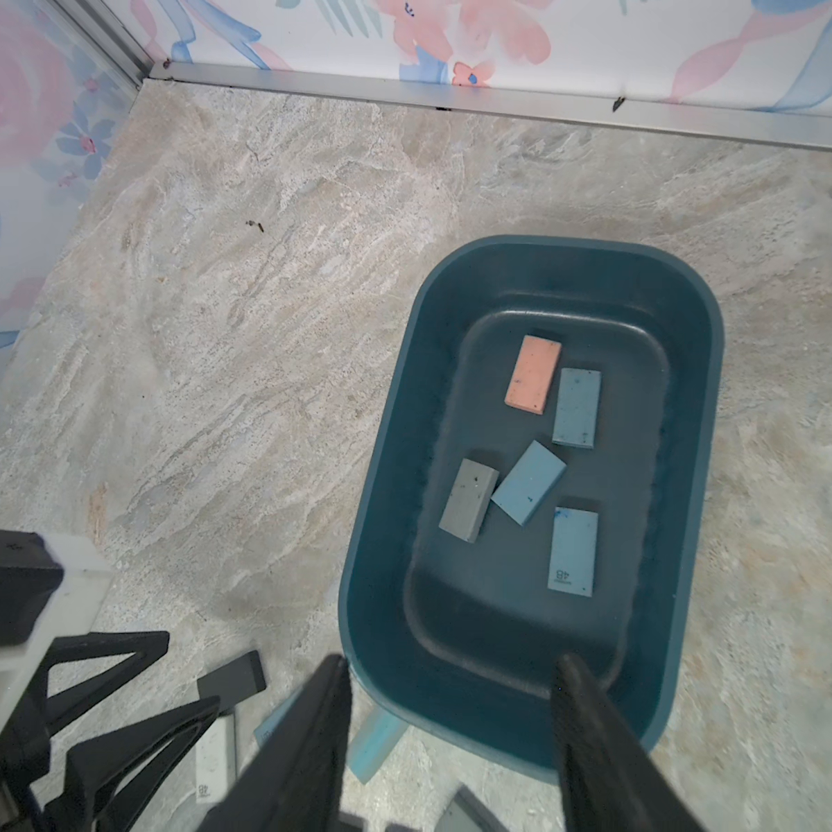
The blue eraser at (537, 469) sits 28.4 centimeters from the camera.
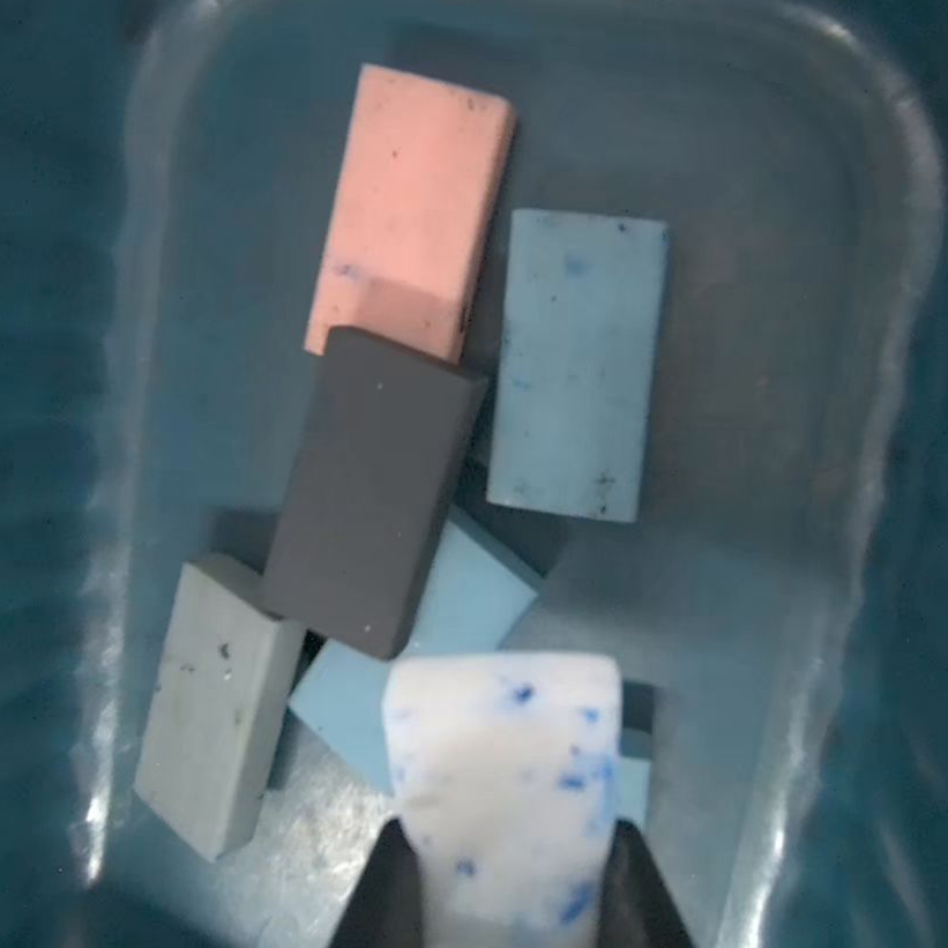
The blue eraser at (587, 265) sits 12.3 centimeters from the camera.
